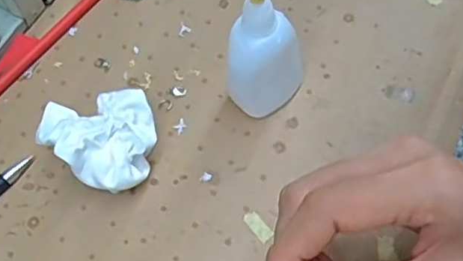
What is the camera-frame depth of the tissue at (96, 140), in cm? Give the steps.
Edge pixels: (35, 140), (157, 140)
Real size parallel to the image plane ≈ 6.7 cm
Size in pixels = 157 − 35 = 122 px
Focal length ≈ 590 px
Depth = focal length × real size ÷ size in pixels = 590 × 6.7 ÷ 122 = 32.4 cm
